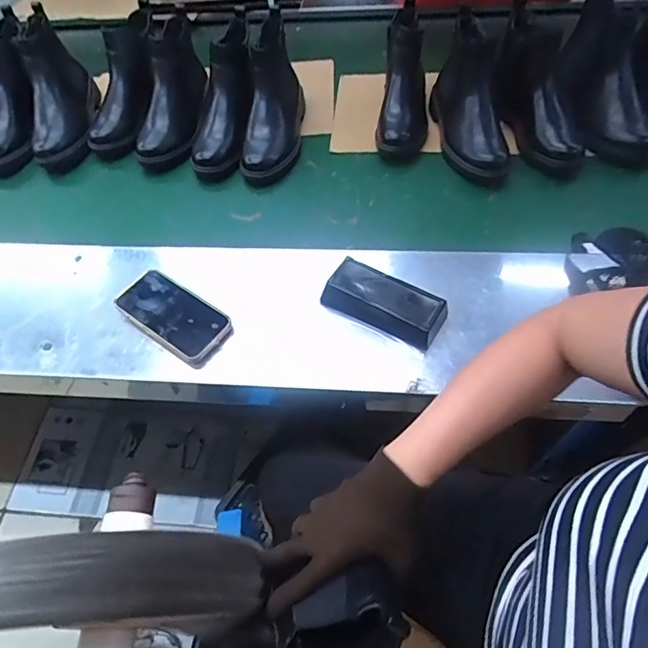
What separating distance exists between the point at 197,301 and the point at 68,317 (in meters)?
0.195

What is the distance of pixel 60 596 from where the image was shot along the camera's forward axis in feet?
1.047

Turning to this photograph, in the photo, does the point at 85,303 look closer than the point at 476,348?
No

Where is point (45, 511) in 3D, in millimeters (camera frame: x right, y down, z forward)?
(-738, 497, 1272)

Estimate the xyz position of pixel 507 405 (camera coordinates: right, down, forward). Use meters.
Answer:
(0.161, 0.071, 0.431)

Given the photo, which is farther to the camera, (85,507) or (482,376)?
(85,507)

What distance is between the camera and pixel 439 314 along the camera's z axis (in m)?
0.616

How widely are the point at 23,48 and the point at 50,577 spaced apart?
0.925 metres

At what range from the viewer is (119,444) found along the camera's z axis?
1.375 meters

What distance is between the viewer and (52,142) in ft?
2.896

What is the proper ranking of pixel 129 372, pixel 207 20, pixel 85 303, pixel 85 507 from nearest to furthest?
pixel 129 372 → pixel 85 303 → pixel 207 20 → pixel 85 507

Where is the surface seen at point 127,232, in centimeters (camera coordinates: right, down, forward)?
(-36.0, -16.8, 88.5)

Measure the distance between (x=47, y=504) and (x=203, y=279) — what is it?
3.148 ft

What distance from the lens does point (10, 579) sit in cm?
32.6

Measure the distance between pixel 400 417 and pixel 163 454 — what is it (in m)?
0.914

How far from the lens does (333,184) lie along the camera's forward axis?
2.665 ft

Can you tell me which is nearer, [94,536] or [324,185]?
[94,536]

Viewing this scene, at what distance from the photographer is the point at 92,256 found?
73.5cm

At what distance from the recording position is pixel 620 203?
2.693 feet

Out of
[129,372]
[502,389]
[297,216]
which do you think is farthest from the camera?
[297,216]

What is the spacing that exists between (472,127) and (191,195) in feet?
1.602

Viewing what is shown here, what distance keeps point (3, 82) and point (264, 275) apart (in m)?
0.656

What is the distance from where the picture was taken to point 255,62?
2.665 feet
